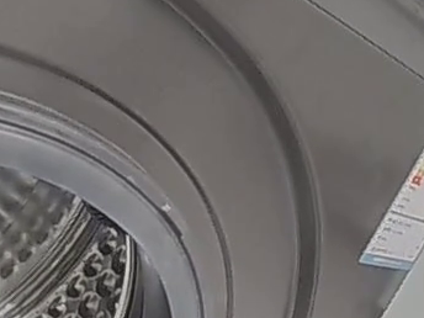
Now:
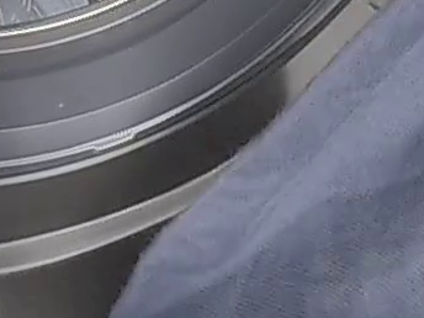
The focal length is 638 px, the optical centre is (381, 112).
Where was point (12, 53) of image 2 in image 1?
out of view
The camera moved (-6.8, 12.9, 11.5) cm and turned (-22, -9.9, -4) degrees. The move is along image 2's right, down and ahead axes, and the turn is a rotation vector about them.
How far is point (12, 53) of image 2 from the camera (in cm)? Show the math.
Same point in image 1: out of view, so can't triangulate
Estimated depth: about 28.7 cm
